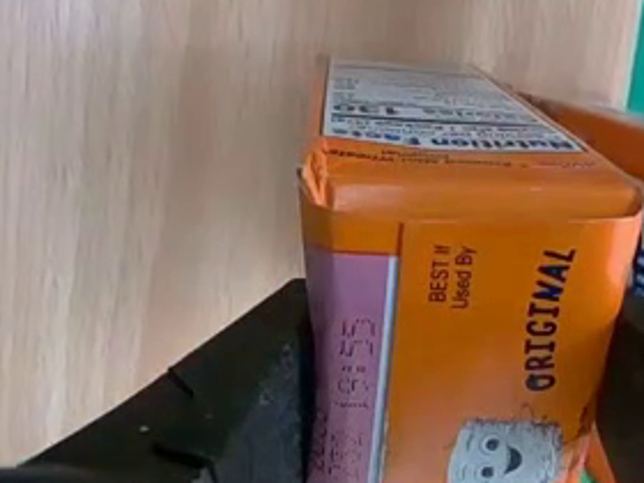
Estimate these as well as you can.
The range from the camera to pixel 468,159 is 9.4 cm.
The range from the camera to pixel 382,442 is 9.2 cm.
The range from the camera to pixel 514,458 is 9.4 cm.
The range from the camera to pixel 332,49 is 20.9 cm.
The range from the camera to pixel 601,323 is 8.9 cm.
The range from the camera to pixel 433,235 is 8.5 cm.
